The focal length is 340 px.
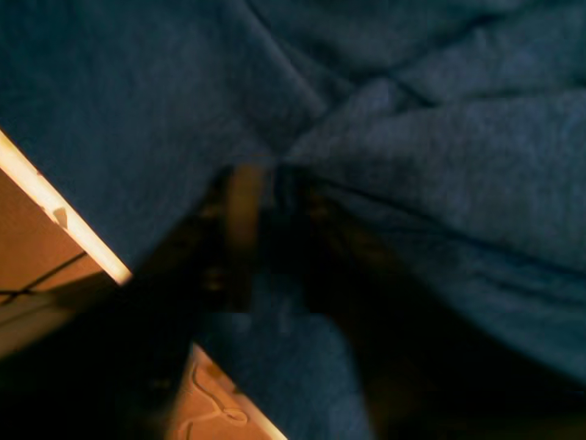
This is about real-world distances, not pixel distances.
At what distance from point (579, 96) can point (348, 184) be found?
0.269ft

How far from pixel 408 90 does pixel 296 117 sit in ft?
0.14

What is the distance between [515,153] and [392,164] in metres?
0.04

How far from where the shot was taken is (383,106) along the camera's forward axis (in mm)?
127

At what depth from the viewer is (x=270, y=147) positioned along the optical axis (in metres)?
0.14

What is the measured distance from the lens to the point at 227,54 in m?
0.14

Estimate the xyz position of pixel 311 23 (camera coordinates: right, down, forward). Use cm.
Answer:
(0.7, -8.0, 13.7)

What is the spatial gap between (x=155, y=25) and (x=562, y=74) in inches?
6.29

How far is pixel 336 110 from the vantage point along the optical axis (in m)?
0.13

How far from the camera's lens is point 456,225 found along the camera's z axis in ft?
0.42

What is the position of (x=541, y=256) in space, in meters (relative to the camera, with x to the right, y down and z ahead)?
(0.088, 0.013, 0.125)

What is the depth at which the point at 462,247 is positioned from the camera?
0.13 m

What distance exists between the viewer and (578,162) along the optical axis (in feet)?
0.39

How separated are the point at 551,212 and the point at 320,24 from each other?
11.1 centimetres

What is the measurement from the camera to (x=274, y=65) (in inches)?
5.30

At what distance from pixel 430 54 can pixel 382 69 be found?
1.8 centimetres

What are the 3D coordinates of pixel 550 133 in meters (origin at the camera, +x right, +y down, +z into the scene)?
(0.088, -0.030, 0.120)

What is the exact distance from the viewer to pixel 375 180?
5.03 inches
